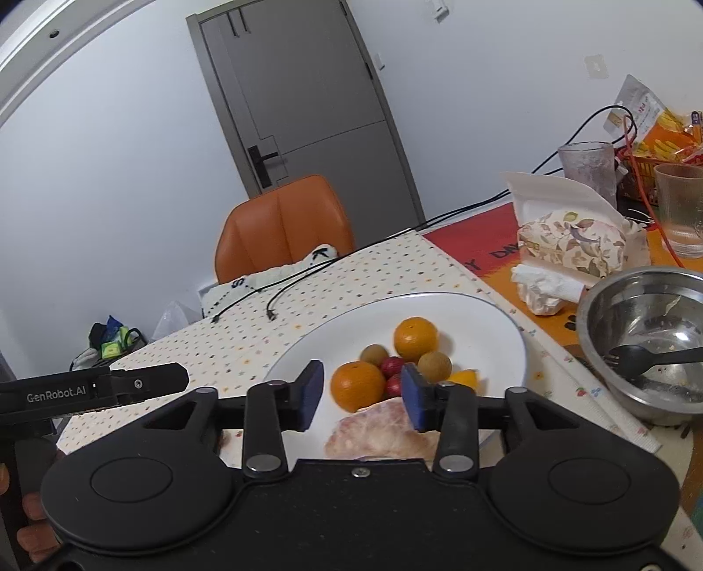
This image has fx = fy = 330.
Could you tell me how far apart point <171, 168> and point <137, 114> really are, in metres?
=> approx 0.41 metres
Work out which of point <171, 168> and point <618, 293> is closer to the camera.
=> Point <618, 293>, it seems.
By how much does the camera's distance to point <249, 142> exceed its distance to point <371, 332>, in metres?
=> Estimated 1.22 metres.
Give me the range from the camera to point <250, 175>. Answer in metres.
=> About 1.60 metres from the camera.
